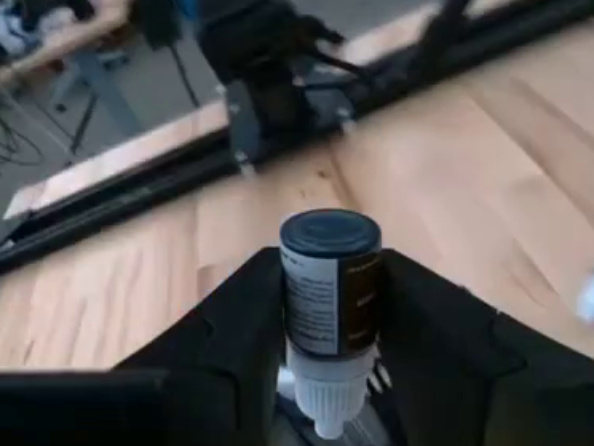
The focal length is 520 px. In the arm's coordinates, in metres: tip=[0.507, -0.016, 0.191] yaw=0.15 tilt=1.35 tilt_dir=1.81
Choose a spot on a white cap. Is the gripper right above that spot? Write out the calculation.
White cap: at (318, 397)
Where the gripper would land: (331, 275)
Error right in the picture ≈ -0.009 m
Error up in the picture ≈ -0.019 m
Picture right, in the arm's axes = (cos(yaw), sin(yaw)) = (cos(0.15), sin(0.15)) = (0.989, 0.149)
Picture up, in the arm's axes = (-sin(yaw), cos(yaw)) = (-0.149, 0.989)
Move = error right × picture right + error up × picture up = -0.009 × (0.989, 0.149) + (-0.019) × (-0.149, 0.989) = (-0.006, -0.020) m
Target = tip + move = (0.507, -0.016) + (-0.006, -0.020) = (0.501, -0.036) m
Length of the move = √((-0.006)² + (-0.020)²) = 0.021 m
Lined up (within 0.02 m)? 0.021 ≥ 0.02, so no
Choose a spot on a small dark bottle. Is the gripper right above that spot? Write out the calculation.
Small dark bottle: at (326, 291)
Where the gripper would land: (331, 275)
Error right in the picture ≈ 0.001 m
Error up in the picture ≈ -0.013 m
Picture right, in the arm's axes = (cos(yaw), sin(yaw)) = (cos(0.15), sin(0.15)) = (0.989, 0.149)
Picture up, in the arm's axes = (-sin(yaw), cos(yaw)) = (-0.149, 0.989)
Move = error right × picture right + error up × picture up = 0.001 × (0.989, 0.149) + (-0.013) × (-0.149, 0.989) = (0.003, -0.013) m
Target = tip + move = (0.507, -0.016) + (0.003, -0.013) = (0.510, -0.029) m
Length of the move = √(0.003² + (-0.013)²) = 0.013 m
Lined up (within 0.02 m)? 0.013 < 0.02, so yes
